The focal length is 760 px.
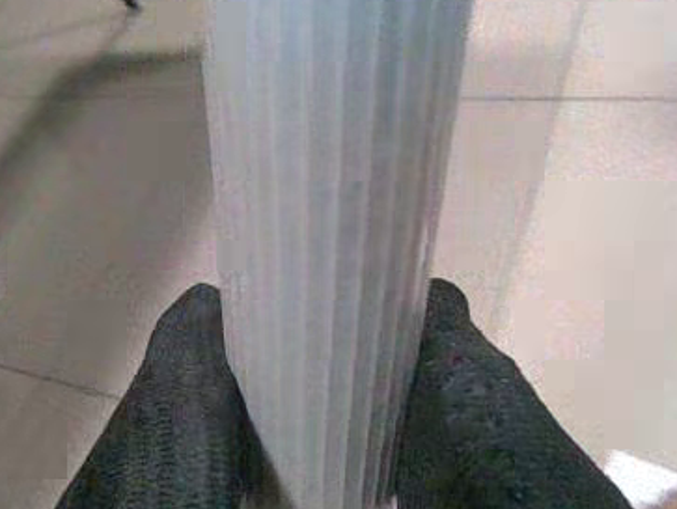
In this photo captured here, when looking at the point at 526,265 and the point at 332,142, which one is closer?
the point at 332,142

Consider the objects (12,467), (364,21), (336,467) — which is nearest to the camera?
(364,21)

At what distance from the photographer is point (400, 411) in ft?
0.255

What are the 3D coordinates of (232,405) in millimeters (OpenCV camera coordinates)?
(-10, 14, 71)

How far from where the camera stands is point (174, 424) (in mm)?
64

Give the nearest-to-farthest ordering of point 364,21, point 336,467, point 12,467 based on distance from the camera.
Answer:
point 364,21 → point 336,467 → point 12,467

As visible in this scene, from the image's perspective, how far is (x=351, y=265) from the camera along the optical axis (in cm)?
6.4

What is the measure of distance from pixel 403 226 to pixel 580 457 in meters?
0.025

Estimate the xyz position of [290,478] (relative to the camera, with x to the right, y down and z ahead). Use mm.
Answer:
(-5, 23, 78)

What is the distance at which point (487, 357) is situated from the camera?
3.11 inches

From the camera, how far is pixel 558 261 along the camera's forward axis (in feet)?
2.899

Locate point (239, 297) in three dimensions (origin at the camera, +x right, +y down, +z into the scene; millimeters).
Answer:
(-9, 4, 71)

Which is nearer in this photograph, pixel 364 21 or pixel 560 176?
pixel 364 21

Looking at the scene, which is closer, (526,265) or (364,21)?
(364,21)

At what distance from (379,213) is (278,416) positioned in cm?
2.4

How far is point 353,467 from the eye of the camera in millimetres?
77

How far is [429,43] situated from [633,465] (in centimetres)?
73.4

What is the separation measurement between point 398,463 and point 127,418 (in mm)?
31

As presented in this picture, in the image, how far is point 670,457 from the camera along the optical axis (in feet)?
2.382

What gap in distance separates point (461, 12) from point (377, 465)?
4.5 cm

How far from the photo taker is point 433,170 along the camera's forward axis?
0.217 feet

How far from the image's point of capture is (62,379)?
3.069ft
